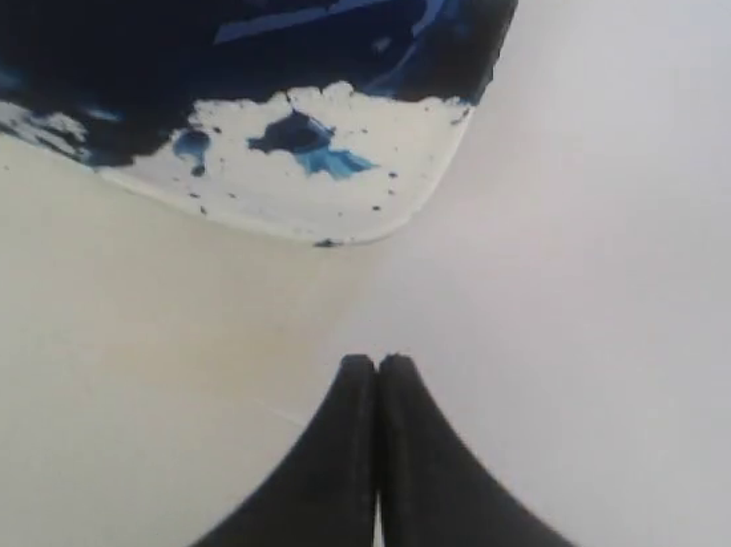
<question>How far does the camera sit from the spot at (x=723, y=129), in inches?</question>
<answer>11.0 inches</answer>
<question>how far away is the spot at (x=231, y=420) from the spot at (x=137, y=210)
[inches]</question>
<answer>2.4 inches</answer>
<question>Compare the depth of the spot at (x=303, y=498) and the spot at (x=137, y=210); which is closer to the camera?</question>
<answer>the spot at (x=303, y=498)</answer>
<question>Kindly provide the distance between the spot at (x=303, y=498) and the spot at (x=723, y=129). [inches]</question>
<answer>10.8 inches</answer>
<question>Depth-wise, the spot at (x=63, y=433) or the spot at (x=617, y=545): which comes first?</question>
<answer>the spot at (x=63, y=433)</answer>
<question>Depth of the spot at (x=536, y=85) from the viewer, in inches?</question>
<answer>9.7 inches</answer>
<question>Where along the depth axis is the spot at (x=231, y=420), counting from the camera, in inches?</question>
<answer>6.6 inches</answer>
